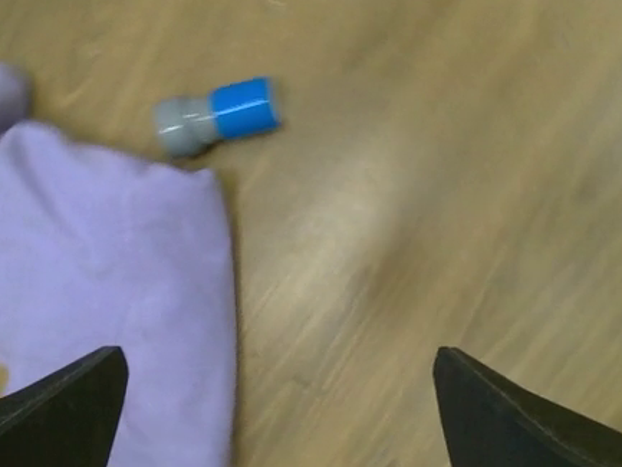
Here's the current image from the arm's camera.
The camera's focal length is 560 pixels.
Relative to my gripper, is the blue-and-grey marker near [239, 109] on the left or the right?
Pretty sure it's left.
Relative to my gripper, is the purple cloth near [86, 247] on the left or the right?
Pretty sure it's left.
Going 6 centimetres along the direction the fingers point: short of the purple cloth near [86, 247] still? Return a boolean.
true
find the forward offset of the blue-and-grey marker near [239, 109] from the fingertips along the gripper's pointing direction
7.0 inches.
